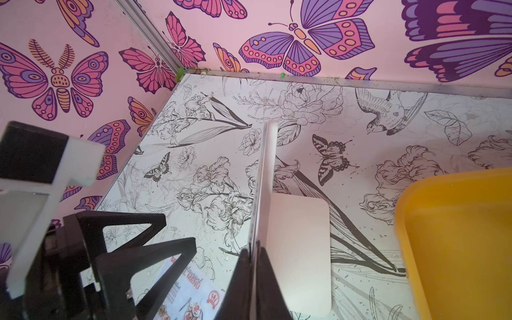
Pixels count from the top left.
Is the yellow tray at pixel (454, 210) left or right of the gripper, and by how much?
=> right: 261 mm
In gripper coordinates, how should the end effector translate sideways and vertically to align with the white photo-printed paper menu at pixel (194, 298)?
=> left: 98 mm / down: 252 mm
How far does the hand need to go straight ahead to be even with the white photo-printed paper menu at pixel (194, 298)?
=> approximately 112 mm
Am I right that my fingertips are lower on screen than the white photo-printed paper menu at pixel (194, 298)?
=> no
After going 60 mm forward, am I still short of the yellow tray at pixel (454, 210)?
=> yes
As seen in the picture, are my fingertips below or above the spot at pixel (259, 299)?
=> above
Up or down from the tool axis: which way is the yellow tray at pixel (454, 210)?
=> down
